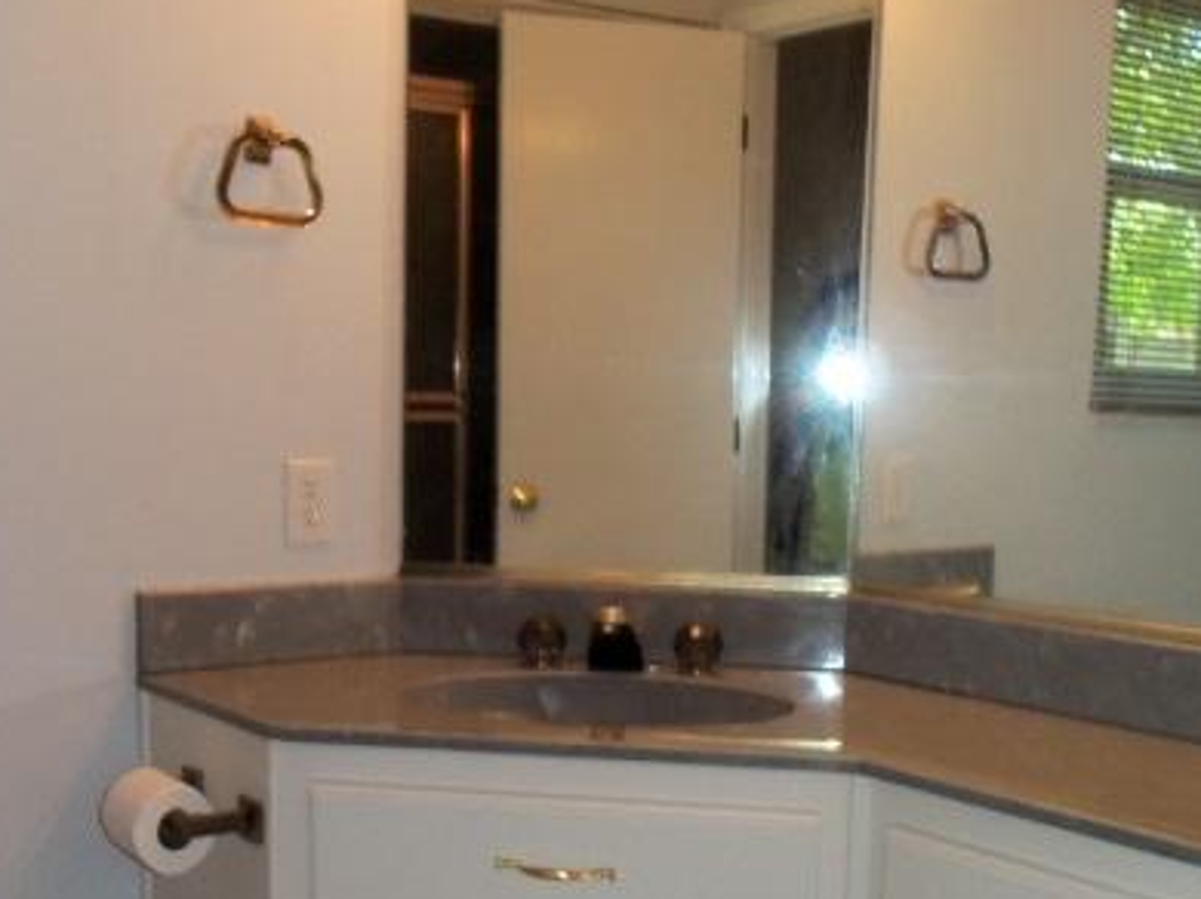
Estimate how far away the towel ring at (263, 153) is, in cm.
204.8
